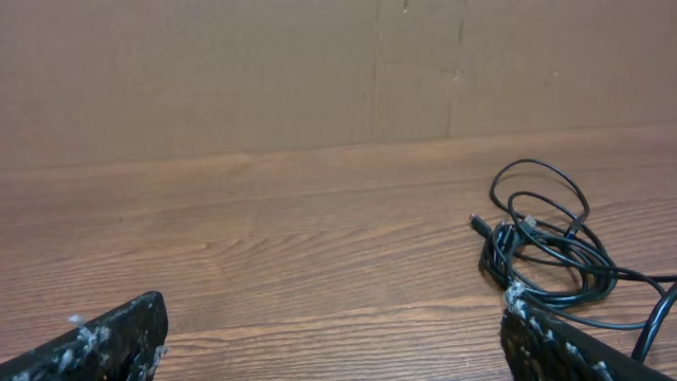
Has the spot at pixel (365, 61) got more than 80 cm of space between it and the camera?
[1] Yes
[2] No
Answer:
[2]
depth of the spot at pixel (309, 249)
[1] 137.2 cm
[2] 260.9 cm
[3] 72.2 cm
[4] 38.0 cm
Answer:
[4]
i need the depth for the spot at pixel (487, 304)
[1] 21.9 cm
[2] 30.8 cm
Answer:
[2]
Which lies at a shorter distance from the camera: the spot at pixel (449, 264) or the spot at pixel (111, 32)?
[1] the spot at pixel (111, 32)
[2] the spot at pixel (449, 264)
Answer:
[2]
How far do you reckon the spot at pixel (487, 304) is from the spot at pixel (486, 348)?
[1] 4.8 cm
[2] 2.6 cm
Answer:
[1]
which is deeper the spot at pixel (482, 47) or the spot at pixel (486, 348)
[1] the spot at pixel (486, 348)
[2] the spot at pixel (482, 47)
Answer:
[2]
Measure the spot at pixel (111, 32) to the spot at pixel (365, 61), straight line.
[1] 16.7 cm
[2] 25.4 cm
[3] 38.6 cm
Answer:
[3]
